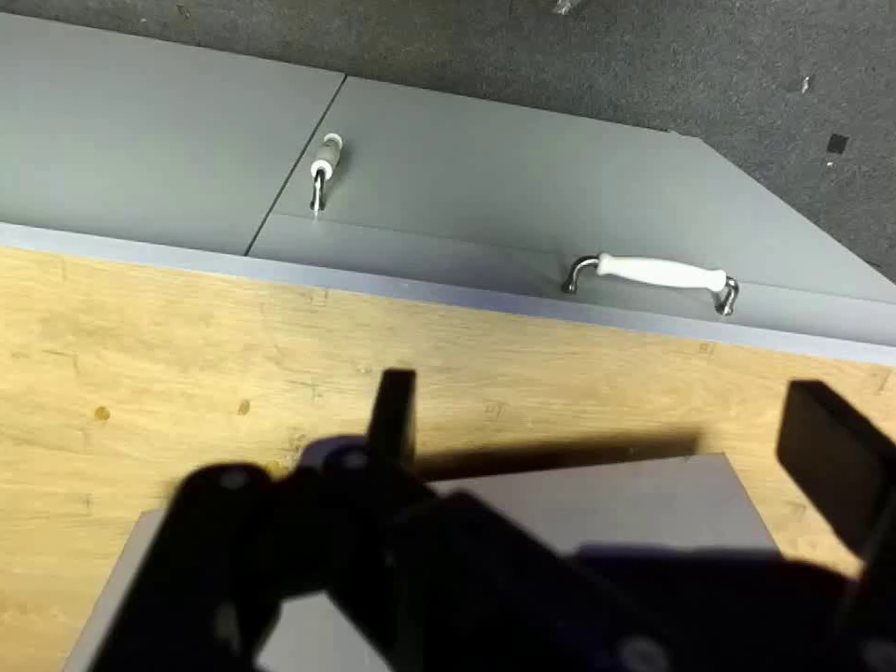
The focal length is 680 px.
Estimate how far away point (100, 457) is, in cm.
50.0
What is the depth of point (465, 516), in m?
0.095
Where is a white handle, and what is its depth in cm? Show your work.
Position in the image: (658, 272)
Edges: (597, 264), (726, 280)
Apparent size = √((726 - 597)² + (280 - 264)²) = 130 px
Actual size ≈ 11.0 cm
Distance = focal length · actual size / apparent size = 680 · 11.0 / 130 = 57.5 cm
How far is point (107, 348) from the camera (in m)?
0.458
